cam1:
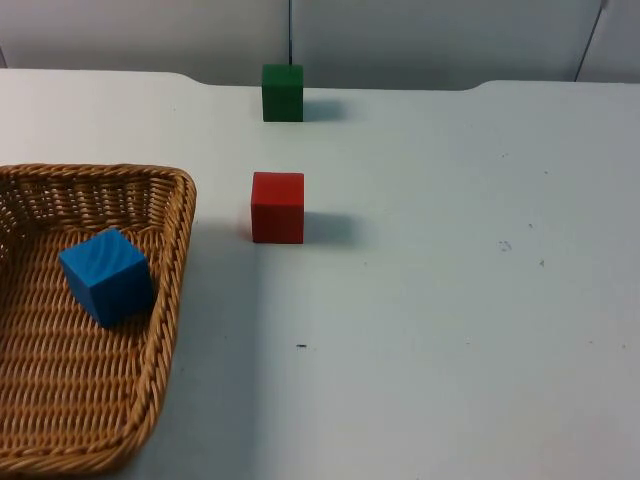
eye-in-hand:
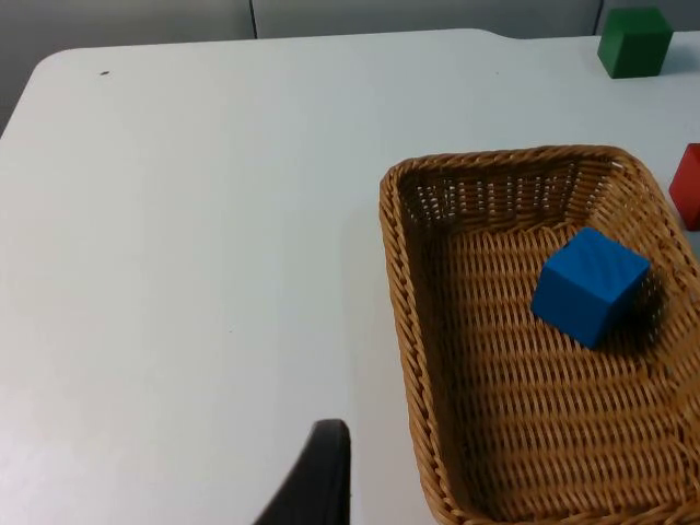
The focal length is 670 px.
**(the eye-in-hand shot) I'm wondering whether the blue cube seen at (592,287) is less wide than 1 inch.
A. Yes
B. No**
B

